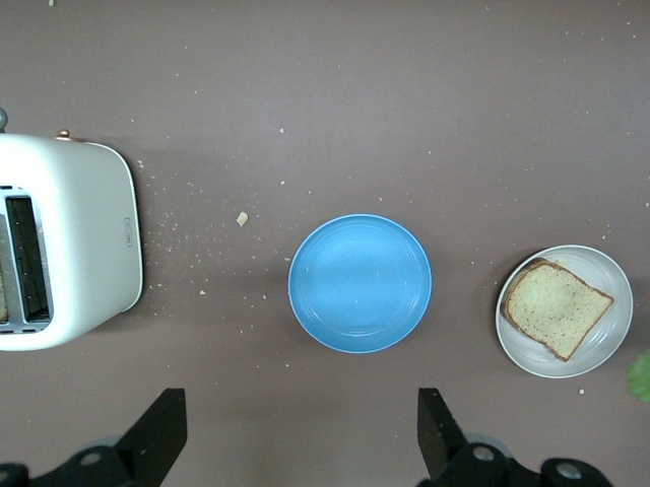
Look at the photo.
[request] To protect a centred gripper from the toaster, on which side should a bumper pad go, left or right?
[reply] left
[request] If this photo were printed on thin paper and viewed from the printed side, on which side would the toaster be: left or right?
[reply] left
